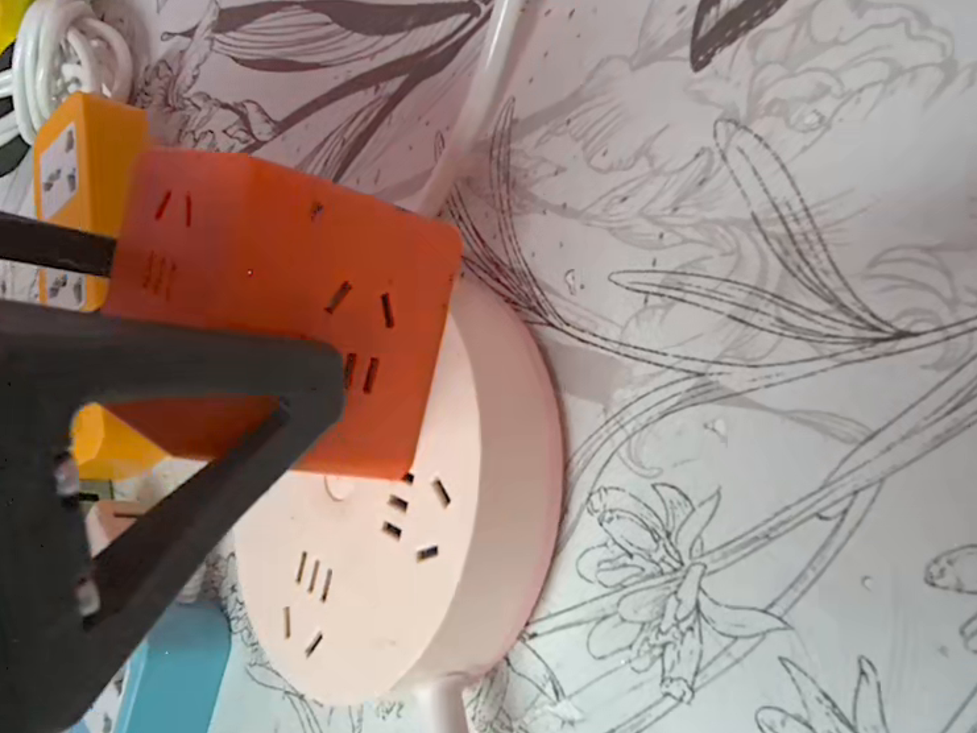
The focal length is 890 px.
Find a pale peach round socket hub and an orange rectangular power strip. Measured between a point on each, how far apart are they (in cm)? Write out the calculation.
Pale peach round socket hub: pixel (390, 576), depth ≈ 21.4 cm
Orange rectangular power strip: pixel (251, 247), depth ≈ 17.8 cm
Difference in the image plane ≈ 7.5 cm
Depth difference = 21.4 − 17.8 = 3.6 cm
Distance = √(difference in the image plane² + depth difference²) = √(7.5² + 3.6²) = 8.3 cm
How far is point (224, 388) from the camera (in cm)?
16.6
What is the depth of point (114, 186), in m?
0.390
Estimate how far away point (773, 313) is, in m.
0.186
